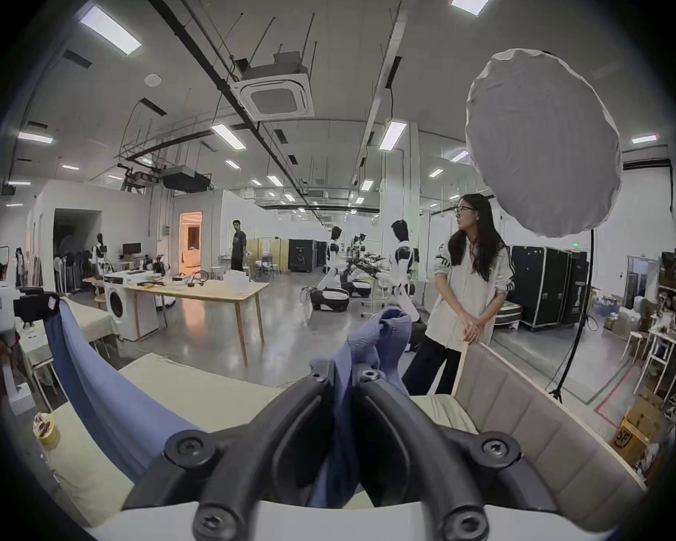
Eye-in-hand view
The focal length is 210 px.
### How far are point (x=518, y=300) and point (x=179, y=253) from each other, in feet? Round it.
Around 31 feet.

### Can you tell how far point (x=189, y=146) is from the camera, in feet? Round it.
16 feet, roughly.

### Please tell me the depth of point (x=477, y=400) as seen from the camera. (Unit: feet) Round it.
Around 2 feet.

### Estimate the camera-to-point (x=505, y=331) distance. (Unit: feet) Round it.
I'd say 9 feet.

